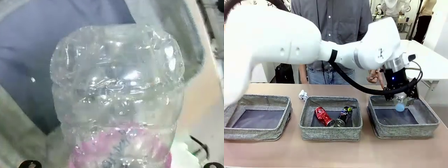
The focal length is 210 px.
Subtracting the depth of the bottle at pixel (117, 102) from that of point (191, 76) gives 0.185 meters.
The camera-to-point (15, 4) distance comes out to 0.229 meters.
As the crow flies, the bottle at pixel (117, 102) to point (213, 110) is 1.940 meters.
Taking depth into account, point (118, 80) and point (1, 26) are 0.211 meters apart.
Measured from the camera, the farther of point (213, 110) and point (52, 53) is point (213, 110).
